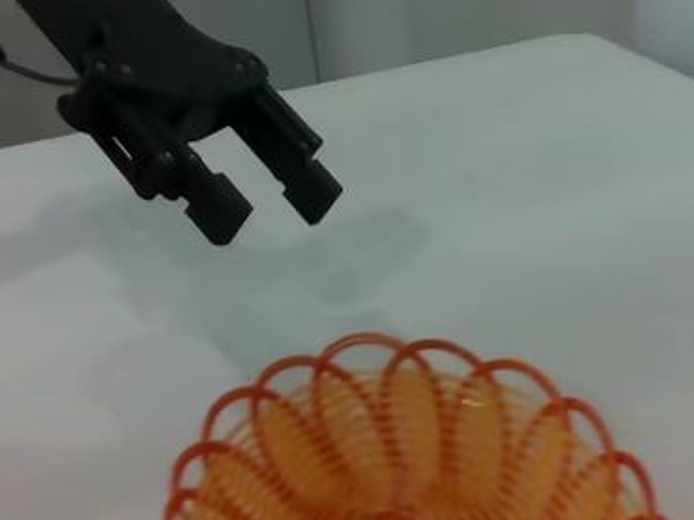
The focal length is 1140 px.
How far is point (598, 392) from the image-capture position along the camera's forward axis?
0.485m

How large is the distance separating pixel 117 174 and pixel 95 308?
178 millimetres

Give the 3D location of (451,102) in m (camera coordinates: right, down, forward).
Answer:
(0.075, -0.114, 0.816)

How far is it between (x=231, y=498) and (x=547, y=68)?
570 millimetres

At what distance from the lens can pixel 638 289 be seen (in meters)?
0.559

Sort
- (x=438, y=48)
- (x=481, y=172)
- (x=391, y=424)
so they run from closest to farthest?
(x=391, y=424) → (x=481, y=172) → (x=438, y=48)

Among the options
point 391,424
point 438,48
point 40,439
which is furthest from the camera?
point 438,48

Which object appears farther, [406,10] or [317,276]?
[406,10]

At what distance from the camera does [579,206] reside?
64.6 cm

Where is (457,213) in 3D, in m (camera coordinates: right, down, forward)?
(0.063, -0.026, 0.650)

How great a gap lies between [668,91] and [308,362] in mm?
482

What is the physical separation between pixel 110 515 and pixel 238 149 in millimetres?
364

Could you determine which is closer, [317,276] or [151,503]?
[151,503]

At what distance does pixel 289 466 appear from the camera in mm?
401

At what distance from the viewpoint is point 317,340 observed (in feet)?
1.782

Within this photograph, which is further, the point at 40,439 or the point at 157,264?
the point at 157,264

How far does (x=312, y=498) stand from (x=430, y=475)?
42 millimetres

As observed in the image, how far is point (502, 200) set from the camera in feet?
2.175

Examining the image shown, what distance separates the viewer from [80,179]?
0.743 m

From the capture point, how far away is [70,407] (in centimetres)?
51.4

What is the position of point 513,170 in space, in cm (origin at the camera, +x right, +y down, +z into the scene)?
(10.3, -5.5, 69.7)

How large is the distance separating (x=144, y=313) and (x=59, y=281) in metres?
0.065

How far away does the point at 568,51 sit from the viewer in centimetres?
89.8
